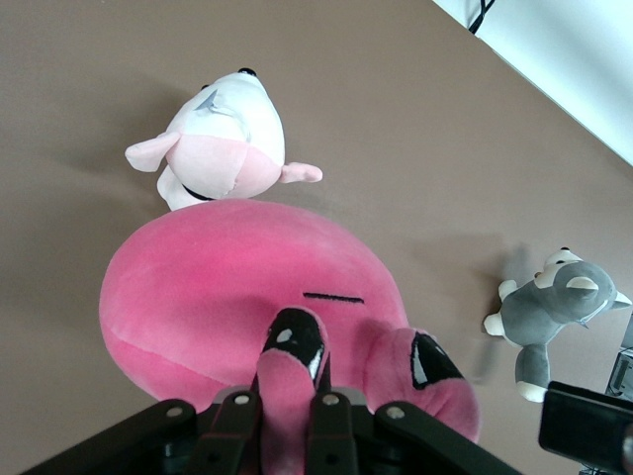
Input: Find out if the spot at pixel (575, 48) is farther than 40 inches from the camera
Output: No
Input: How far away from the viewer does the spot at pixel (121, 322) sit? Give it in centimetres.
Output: ~18.4 centimetres
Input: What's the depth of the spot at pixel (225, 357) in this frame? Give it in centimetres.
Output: ~17.8 centimetres
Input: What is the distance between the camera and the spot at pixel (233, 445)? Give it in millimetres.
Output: ~90 millimetres
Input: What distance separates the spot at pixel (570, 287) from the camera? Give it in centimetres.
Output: ~57.1 centimetres
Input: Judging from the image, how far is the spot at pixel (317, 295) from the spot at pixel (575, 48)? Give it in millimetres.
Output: ~696 millimetres
